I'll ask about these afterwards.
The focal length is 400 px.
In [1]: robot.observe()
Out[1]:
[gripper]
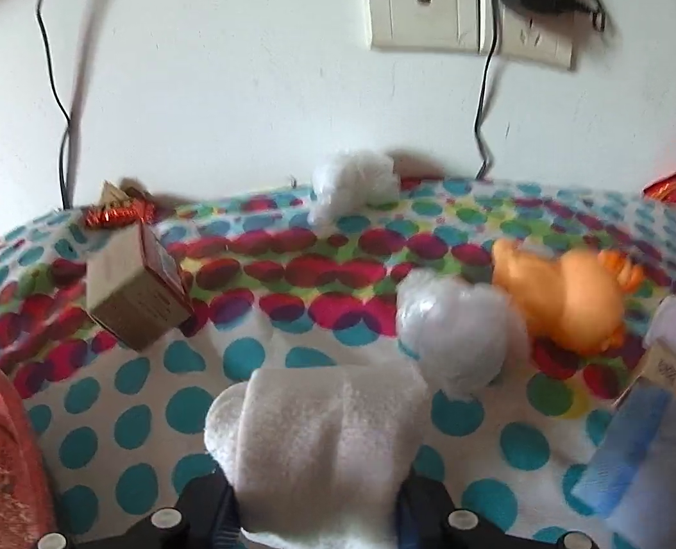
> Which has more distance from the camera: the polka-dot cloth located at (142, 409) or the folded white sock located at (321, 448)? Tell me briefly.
The polka-dot cloth, by depth.
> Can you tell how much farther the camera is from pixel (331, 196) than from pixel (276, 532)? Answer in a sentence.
Depth difference is 18 cm.
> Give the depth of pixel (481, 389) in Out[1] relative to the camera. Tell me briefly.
Approximately 17 cm.
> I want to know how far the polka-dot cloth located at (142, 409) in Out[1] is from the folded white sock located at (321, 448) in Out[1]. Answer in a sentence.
I get 12 cm.
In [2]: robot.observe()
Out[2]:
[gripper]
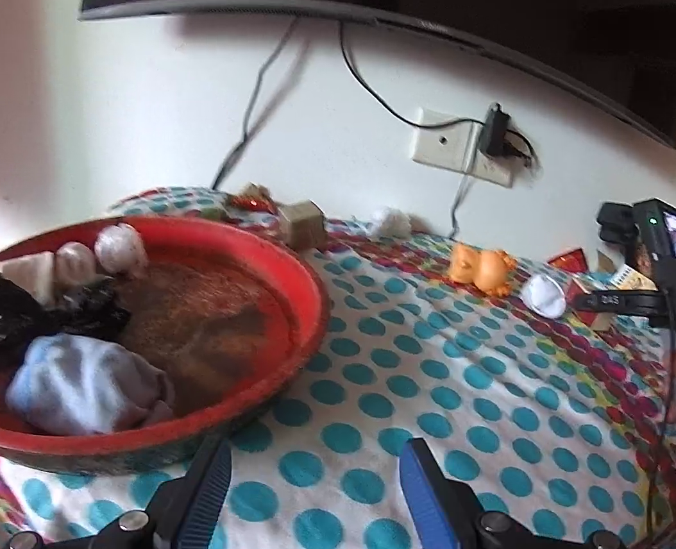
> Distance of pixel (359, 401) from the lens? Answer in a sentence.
Its depth is about 25 cm.
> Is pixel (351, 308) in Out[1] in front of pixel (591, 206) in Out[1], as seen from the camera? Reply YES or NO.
YES
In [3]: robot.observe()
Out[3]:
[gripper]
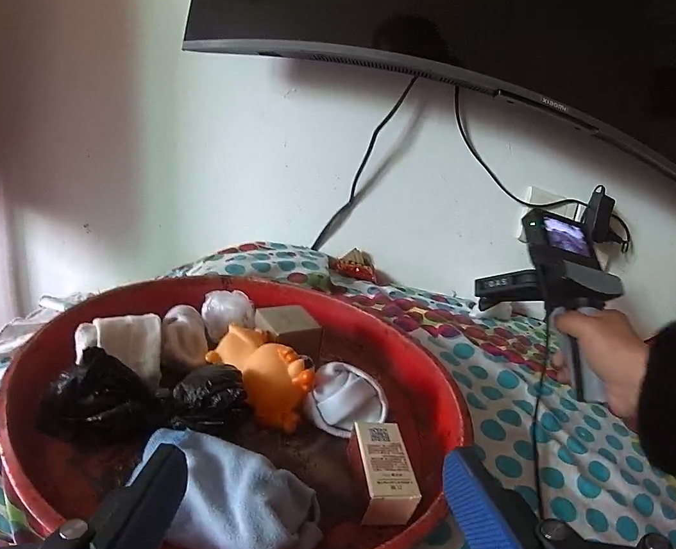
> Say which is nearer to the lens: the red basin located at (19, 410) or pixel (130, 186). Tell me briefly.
Should be the red basin located at (19, 410).
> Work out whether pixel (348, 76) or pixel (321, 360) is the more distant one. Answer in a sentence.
Pixel (348, 76) is further away.
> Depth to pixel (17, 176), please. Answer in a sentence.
That's 64 cm.
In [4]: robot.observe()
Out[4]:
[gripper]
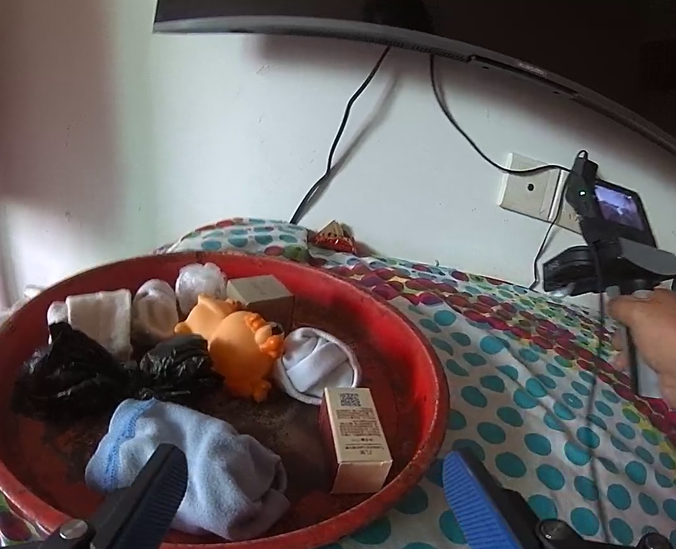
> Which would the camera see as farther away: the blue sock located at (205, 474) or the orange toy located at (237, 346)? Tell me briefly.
The orange toy, I'd say.
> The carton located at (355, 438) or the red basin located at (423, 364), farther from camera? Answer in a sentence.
That would be the red basin.
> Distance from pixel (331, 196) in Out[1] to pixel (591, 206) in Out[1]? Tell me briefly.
24 cm
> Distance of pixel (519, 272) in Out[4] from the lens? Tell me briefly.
59 cm.
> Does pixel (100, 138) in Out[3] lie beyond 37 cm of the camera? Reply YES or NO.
YES
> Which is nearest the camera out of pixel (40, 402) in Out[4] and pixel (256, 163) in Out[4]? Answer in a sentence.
Pixel (40, 402) in Out[4] is nearer the lens.
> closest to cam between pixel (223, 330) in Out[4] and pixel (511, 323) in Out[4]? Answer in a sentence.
Pixel (223, 330) in Out[4] is in front.
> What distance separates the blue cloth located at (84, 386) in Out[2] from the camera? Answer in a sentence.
It's 16 cm away.
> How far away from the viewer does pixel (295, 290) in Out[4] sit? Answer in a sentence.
It's roughly 40 cm from the lens.
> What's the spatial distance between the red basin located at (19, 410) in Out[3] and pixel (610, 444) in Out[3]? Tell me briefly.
50 cm
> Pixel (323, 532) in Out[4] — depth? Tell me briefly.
About 13 cm from the camera.
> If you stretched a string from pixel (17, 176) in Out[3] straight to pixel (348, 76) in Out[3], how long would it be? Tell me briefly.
About 72 cm apart.
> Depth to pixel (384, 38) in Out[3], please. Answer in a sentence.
Its depth is about 42 cm.
